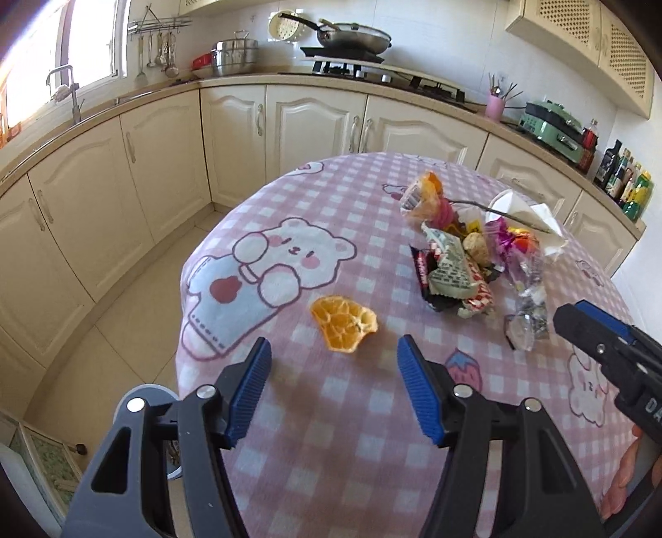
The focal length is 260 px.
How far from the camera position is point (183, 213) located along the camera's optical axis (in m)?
1.147

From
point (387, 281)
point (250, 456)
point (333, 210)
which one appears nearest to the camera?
point (250, 456)

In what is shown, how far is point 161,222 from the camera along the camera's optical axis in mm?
1022

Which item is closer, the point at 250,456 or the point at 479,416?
the point at 479,416

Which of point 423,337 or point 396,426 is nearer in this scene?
point 396,426

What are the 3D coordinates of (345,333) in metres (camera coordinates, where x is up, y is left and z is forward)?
(-0.030, -0.006, 0.133)

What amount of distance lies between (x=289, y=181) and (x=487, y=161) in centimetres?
73.2

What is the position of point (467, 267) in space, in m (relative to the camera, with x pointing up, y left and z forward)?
(0.006, -0.089, 0.153)

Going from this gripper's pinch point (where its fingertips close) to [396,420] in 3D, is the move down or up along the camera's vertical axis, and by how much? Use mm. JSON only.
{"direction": "down", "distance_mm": 36}

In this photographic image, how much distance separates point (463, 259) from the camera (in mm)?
158

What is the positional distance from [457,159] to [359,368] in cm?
82.2

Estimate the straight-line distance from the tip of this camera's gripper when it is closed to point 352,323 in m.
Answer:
0.015

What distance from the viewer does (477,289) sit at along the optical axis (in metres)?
0.142

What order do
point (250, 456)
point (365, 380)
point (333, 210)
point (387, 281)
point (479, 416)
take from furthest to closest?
point (333, 210)
point (387, 281)
point (365, 380)
point (250, 456)
point (479, 416)

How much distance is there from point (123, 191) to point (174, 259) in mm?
456

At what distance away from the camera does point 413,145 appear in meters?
0.739

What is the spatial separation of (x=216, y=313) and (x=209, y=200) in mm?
1408

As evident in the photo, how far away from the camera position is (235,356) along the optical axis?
0.403 feet

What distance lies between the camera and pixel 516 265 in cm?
17.8

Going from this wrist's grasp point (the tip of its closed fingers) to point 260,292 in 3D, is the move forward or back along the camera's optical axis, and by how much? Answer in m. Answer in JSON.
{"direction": "forward", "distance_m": 0.022}

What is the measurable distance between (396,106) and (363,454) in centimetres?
86.9

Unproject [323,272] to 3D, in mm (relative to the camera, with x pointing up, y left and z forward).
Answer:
(3, 7, 170)

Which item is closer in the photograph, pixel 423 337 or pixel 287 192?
pixel 423 337

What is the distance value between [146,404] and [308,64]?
5.333 feet

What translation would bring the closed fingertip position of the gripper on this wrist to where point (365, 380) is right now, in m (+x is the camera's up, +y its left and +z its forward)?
(-0.018, -0.017, -0.008)

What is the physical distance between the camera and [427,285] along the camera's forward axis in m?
0.154

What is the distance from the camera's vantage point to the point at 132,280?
37.78 inches
